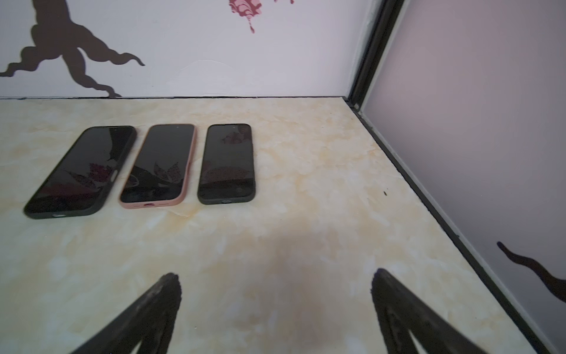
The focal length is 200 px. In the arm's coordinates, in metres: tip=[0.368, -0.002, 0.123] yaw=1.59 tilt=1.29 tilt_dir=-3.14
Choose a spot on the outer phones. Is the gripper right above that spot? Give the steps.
Outer phones: at (83, 171)
Where the gripper would land: (264, 331)
Gap right in the image ≈ -0.240 m
Gap up in the image ≈ 0.152 m
Image right, in the arm's axes = (cos(yaw), sin(yaw)) = (cos(1.59), sin(1.59)) = (-0.019, 1.000)
Image up, in the arm's axes = (-sin(yaw), cos(yaw)) = (-1.000, -0.019)
Move = gap right × image right + gap up × image up = -0.240 × (-0.019, 1.000) + 0.152 × (-1.000, -0.019) = (-0.147, -0.243) m
New position = tip + move = (0.368, -0.002) + (-0.147, -0.243) = (0.221, -0.245) m
Length of the move = √((-0.147)² + (-0.243)²) = 0.284 m
Lined up (within 0.02 m)? 0.284 ≥ 0.02, so no
